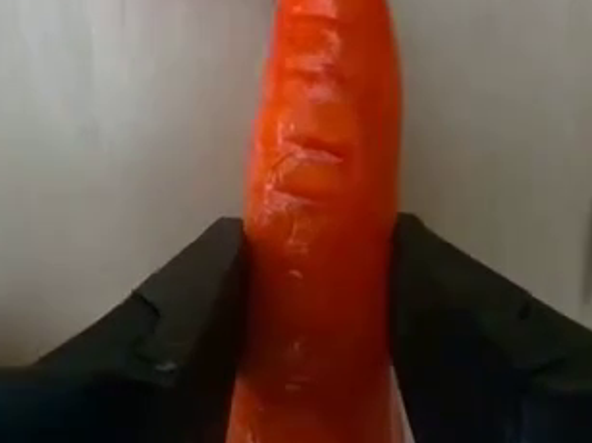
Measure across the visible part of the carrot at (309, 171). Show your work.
Real size ≈ 2.3 cm
Opposite edges: (249, 171), (396, 171)
Size in the image = 396 - 249 = 147 px
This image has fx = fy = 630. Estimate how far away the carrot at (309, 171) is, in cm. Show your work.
Distance from the camera = focal length × real size / size in the image = 630 × 2.3 / 147 = 9.9 cm
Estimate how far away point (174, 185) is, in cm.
12.4
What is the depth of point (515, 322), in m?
0.066
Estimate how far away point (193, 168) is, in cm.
12.3
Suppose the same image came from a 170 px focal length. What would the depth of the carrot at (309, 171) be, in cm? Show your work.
Distance from the camera = focal length × real size / size in the image = 170 × 2.3 / 147 = 2.7 cm
